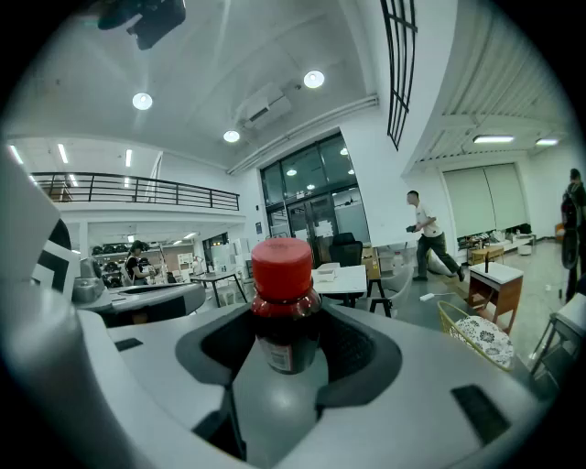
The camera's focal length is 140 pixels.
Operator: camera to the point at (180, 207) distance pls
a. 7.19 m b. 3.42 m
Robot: b.
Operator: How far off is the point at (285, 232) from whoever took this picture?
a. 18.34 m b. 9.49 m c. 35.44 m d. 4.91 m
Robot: d.
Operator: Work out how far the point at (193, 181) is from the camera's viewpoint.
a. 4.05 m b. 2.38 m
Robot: a.
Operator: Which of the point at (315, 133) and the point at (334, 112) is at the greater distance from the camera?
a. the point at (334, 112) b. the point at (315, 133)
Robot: b.
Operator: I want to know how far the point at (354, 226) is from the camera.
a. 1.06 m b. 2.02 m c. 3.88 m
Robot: c.
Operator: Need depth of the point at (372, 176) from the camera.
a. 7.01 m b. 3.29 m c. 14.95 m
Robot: b.
